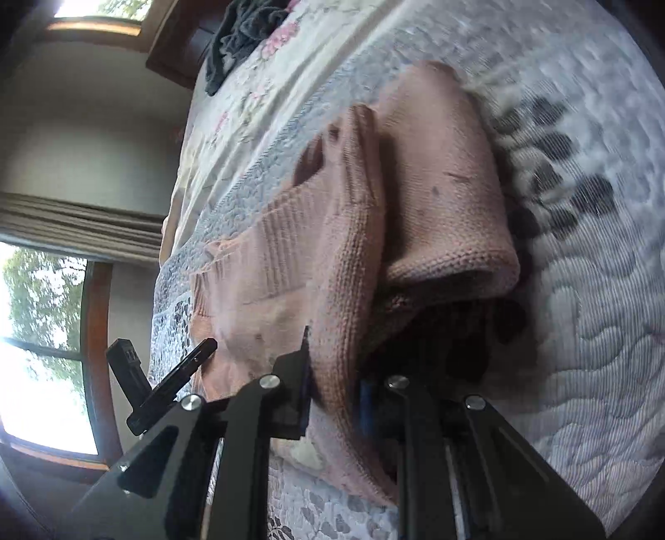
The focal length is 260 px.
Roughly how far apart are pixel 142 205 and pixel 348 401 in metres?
1.729

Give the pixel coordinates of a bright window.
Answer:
(37,353)

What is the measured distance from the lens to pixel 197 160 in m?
0.725

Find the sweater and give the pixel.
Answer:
(341, 249)

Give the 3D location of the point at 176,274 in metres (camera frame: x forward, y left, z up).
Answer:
(0.667, 0.471, -0.005)

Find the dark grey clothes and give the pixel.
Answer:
(241, 37)

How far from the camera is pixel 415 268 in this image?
8.5 centimetres

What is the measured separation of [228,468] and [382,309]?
0.076m

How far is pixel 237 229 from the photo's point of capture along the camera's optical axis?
16.92 inches

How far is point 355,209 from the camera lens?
0.101 m

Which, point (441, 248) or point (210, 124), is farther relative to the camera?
point (210, 124)

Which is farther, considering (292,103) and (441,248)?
(292,103)

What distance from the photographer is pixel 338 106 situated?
24.9 cm

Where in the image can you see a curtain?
[75,224]

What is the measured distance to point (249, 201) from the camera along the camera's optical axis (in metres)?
0.411

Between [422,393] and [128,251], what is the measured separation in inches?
62.64

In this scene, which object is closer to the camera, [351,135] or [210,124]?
[351,135]

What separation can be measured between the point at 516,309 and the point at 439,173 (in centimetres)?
7.3

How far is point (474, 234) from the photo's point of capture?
2.86 inches

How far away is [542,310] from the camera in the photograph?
0.087 m

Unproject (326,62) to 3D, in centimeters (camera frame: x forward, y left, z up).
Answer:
(28.5, 1.0, 31.4)

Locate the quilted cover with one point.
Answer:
(582,332)

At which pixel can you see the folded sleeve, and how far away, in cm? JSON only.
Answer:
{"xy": [449, 199], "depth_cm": 8.2}
